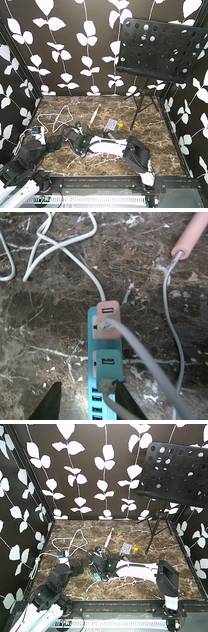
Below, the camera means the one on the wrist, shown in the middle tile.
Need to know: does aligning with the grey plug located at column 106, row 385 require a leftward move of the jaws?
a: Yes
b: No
b: No
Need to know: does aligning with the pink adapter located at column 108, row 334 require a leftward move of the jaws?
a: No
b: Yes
a: No
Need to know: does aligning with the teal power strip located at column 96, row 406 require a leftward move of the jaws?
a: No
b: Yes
a: No
